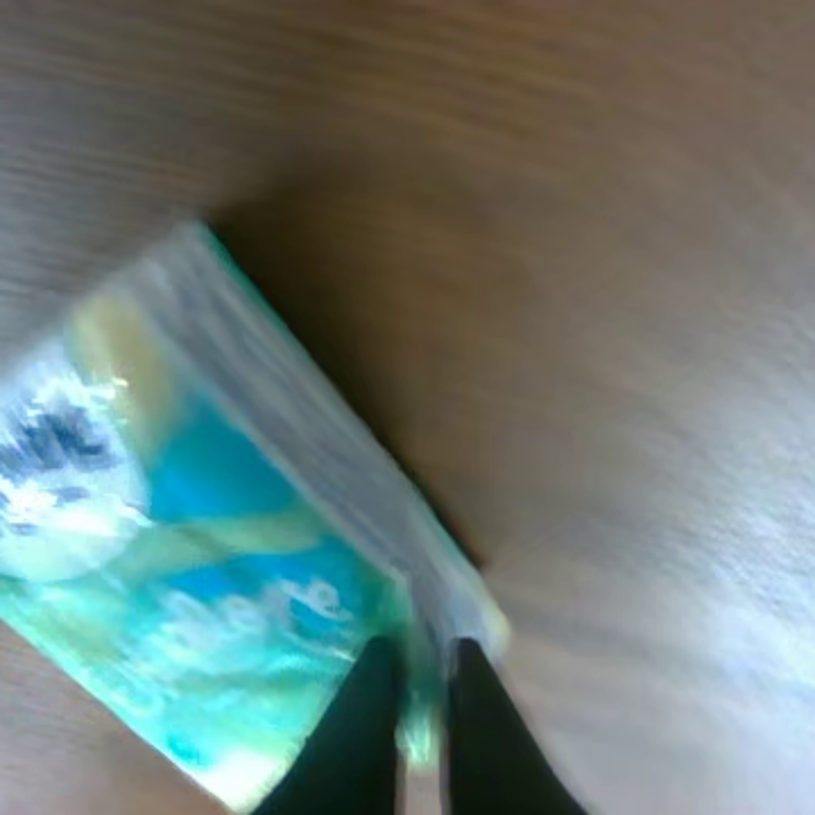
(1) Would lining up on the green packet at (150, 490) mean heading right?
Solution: no
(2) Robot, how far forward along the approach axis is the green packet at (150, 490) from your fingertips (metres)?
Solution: 0.008
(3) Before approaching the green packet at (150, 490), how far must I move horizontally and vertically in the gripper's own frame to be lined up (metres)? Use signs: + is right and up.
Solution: [-0.034, 0.023]
